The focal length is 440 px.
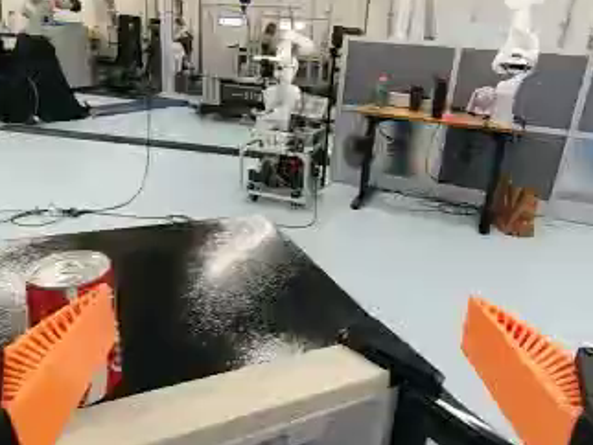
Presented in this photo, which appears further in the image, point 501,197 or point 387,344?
point 501,197

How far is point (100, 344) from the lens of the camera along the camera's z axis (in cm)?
16.6

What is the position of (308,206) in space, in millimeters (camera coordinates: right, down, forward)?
(86, -112, 3249)

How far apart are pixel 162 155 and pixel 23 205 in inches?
61.87

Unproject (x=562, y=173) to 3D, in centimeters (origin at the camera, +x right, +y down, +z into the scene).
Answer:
(196.1, -35.8, 324.9)

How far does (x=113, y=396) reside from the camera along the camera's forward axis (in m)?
0.357

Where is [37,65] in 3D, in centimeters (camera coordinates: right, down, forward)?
(-296.0, -179.8, 494.2)

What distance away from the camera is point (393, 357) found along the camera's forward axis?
396 millimetres

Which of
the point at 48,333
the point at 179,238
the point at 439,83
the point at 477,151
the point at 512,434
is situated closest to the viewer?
the point at 48,333

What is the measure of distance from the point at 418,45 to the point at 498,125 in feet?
3.074

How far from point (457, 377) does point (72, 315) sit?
1.720 m

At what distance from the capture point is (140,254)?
577 mm

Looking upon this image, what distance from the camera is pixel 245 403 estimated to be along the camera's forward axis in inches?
13.75

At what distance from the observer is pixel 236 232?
2.149 feet

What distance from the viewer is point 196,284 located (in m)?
0.525

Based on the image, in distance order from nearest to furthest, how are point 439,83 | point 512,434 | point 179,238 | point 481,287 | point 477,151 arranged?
point 179,238 < point 512,434 < point 481,287 < point 439,83 < point 477,151

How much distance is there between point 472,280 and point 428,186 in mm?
1380

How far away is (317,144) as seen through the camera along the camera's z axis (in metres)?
3.285

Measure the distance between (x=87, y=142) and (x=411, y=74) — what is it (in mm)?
3168

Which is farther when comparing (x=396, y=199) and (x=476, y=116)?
(x=396, y=199)

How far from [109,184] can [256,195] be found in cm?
109.7

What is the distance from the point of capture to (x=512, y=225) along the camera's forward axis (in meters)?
3.013

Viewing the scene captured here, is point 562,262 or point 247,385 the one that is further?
point 562,262
